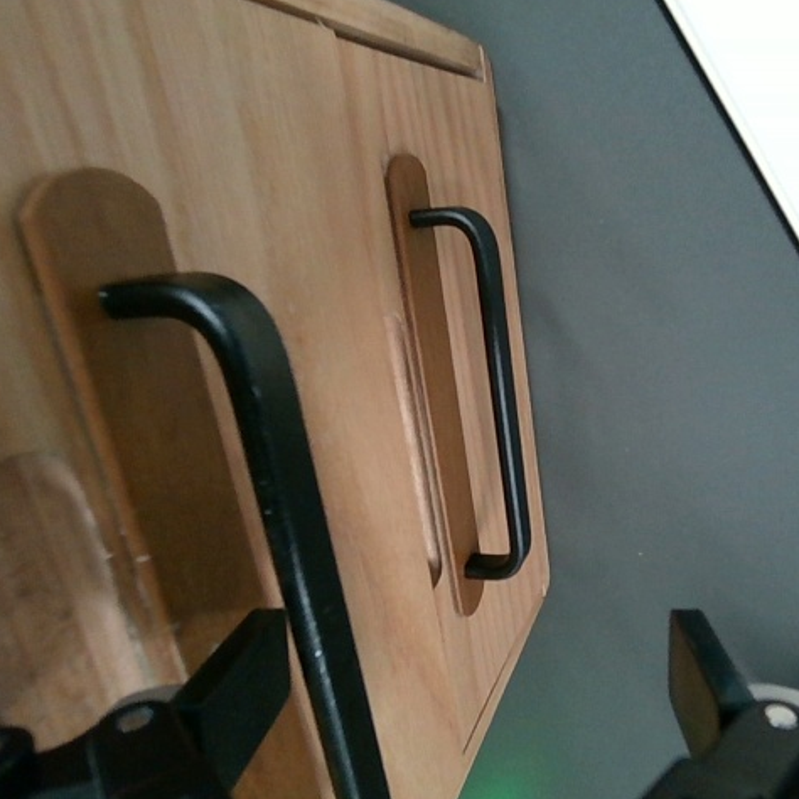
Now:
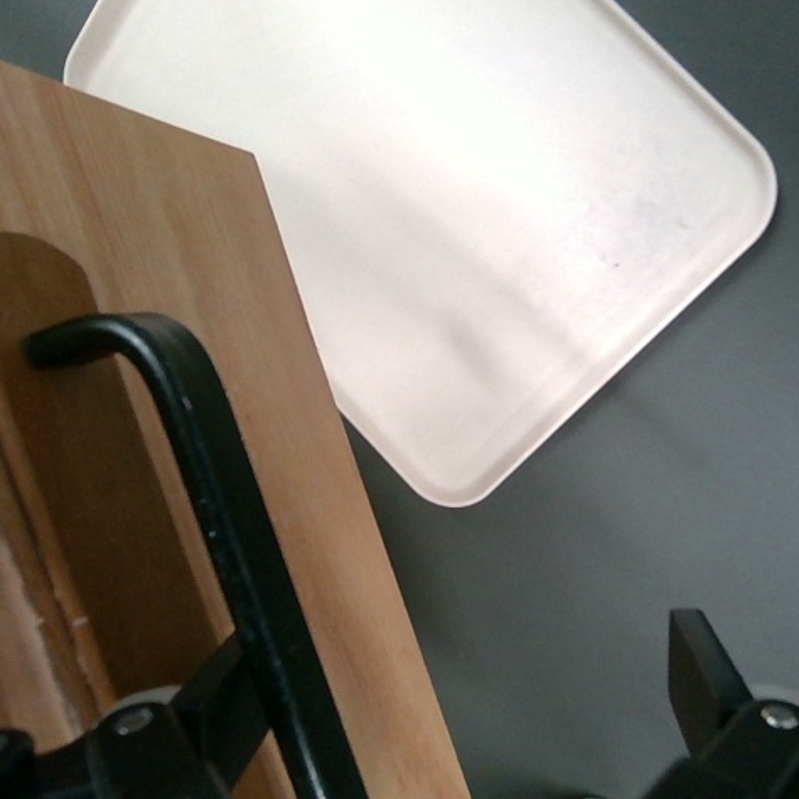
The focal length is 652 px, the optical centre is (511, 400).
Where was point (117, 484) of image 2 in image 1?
moved
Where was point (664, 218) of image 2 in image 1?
out of view
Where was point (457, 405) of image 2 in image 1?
out of view
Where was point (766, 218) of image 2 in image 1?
out of view
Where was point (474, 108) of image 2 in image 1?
out of view
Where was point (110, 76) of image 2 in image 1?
out of view
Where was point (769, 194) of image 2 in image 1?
out of view
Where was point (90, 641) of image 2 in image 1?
moved
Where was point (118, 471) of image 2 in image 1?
moved
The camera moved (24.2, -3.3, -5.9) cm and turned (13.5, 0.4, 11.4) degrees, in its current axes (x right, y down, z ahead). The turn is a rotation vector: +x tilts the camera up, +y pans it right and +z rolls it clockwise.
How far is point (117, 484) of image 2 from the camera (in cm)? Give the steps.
In image 1: it moved, so can't triangulate
Depth by eye ≈ 14.4 cm
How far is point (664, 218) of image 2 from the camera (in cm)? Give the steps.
In image 1: out of view, so can't triangulate
Depth by eye ≈ 34.3 cm
